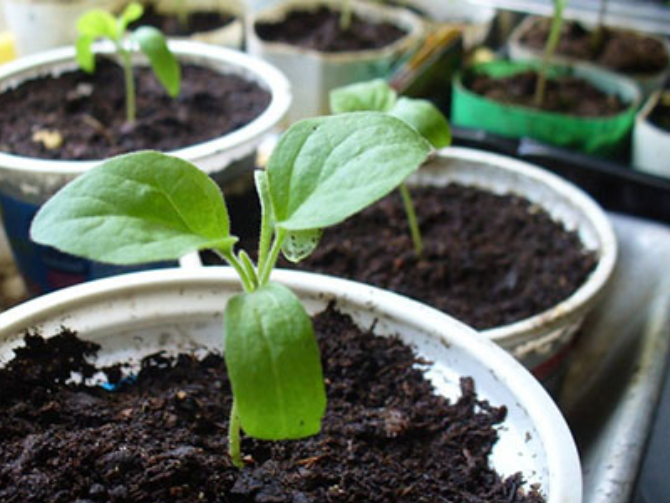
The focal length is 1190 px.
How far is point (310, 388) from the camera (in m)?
0.197
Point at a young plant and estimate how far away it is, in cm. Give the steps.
Location: (288, 227)
Edge pixels: (37, 240), (426, 156)
Size in the image = √((426 - 37)² + (240 - 156)²) = 398 px
True size ≈ 6.7 cm
Distance from the camera = focal length · true size / size in the image = 1190 · 6.7 / 398 = 20.0 cm
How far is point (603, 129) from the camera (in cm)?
35.9
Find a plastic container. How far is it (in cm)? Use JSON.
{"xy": [54, 175], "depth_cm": 28.5}
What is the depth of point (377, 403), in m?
0.240
